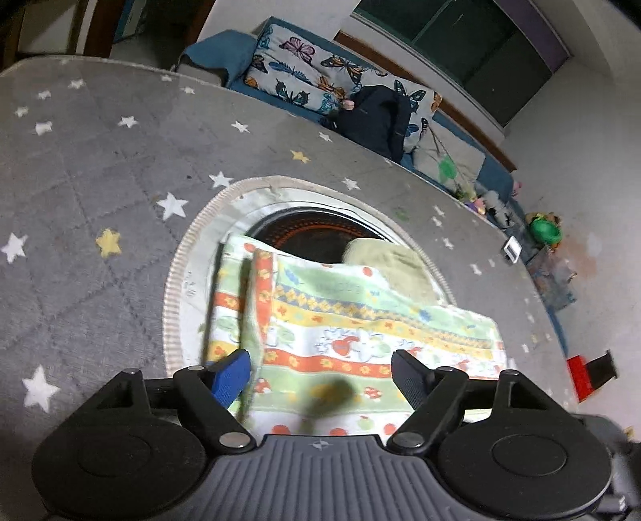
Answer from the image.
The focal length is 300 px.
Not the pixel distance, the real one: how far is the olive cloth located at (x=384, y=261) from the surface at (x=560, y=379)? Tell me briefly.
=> Best guess: 0.496 m.
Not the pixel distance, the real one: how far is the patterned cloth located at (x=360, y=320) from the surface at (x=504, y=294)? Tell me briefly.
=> Best guess: 0.377 m.
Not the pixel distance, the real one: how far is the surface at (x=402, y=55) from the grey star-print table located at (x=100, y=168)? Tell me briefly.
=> Best guess: 2.384 m.
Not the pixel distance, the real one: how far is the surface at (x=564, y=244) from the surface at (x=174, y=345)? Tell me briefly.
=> Best guess: 2.635 m.
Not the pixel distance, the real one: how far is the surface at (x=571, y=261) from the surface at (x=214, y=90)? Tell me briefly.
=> Best guess: 2.515 m.
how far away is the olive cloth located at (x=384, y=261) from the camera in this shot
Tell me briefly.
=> About 0.270 m from the camera.
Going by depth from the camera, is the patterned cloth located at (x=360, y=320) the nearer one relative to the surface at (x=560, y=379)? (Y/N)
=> Y
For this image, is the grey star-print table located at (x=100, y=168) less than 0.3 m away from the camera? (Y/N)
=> Y
